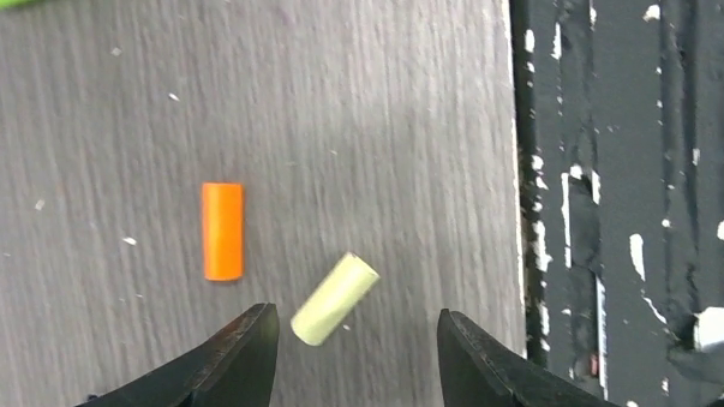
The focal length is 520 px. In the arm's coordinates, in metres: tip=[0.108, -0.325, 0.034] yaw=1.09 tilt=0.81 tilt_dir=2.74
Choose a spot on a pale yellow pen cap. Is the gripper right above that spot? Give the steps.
Pale yellow pen cap: pixel (349, 280)
Where the gripper would land: (360, 310)
Gap right in the picture ≈ -0.002 m
Gap up in the picture ≈ 0.011 m
Picture right, in the arm's axes = (cos(yaw), sin(yaw)) = (cos(1.09), sin(1.09)) = (0.462, 0.887)
Picture up, in the arm's axes = (-sin(yaw), cos(yaw)) = (-0.887, 0.462)
Move = gap right · picture right + gap up · picture up = -0.002 · (0.462, 0.887) + 0.011 · (-0.887, 0.462) = (-0.011, 0.003) m
Goal = tip + move = (0.108, -0.325) + (-0.011, 0.003) = (0.097, -0.322) m
Length of the move = √((-0.011)² + 0.003²) = 0.011 m
Lined up (within 0.02 m)? 0.011 < 0.02, so yes
